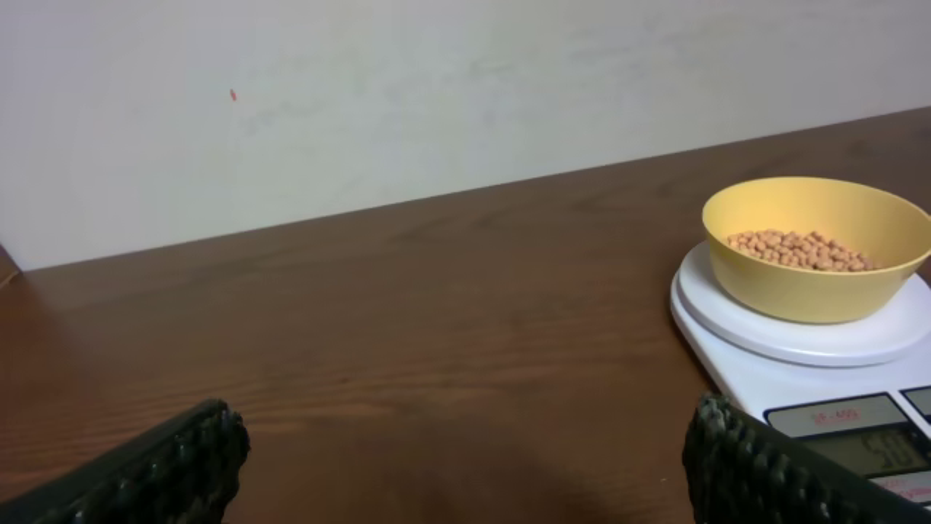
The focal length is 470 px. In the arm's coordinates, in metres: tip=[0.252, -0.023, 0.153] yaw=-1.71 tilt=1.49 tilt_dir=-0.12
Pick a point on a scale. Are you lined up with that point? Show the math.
Scale: pixel (829, 380)
Going straight down, the gripper lands: below the image
Gap right in the image ≈ 0.181 m
Gap up in the image ≈ 0.123 m
Image right, in the arm's axes = (cos(yaw), sin(yaw)) = (cos(-1.71), sin(-1.71)) = (-0.139, -0.990)
Image up, in the arm's axes = (-sin(yaw), cos(yaw)) = (0.990, -0.139)
Move = gap right × image right + gap up × image up = 0.181 × (-0.139, -0.990) + 0.123 × (0.990, -0.139) = (0.097, -0.196) m
New position = tip + move = (0.252, -0.023) + (0.097, -0.196) = (0.349, -0.219) m
Distance to move = √(0.097² + (-0.196)²) = 0.219 m
Lined up (within 0.02 m)? 0.219 ≥ 0.02, so no
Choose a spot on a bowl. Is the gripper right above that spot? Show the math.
Bowl: pixel (845, 210)
Going straight down, the gripper lands: below the image
Gap right in the image ≈ 0.243 m
Gap up in the image ≈ 0.225 m
Image right, in the arm's axes = (cos(yaw), sin(yaw)) = (cos(-1.71), sin(-1.71)) = (-0.139, -0.990)
Image up, in the arm's axes = (-sin(yaw), cos(yaw)) = (0.990, -0.139)
Move = gap right × image right + gap up × image up = 0.243 × (-0.139, -0.990) + 0.225 × (0.990, -0.139) = (0.189, -0.272) m
New position = tip + move = (0.252, -0.023) + (0.189, -0.272) = (0.441, -0.295) m
Distance to move = √(0.189² + (-0.272)²) = 0.331 m
Lined up (within 0.02 m)? 0.331 ≥ 0.02, so no
